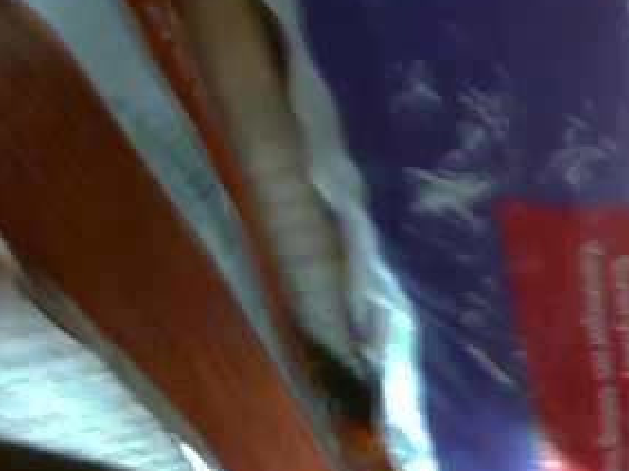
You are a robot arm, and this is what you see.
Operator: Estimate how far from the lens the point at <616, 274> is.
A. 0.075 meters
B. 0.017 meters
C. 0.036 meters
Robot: A. 0.075 meters
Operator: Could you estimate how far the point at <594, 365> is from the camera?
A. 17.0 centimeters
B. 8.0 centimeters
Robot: B. 8.0 centimeters
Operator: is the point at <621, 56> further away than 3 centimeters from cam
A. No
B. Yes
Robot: B. Yes
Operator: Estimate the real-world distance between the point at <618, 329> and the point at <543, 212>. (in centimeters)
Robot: 1.8 centimeters
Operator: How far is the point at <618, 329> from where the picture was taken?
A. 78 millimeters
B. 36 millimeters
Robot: A. 78 millimeters
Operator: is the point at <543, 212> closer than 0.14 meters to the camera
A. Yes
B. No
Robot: A. Yes
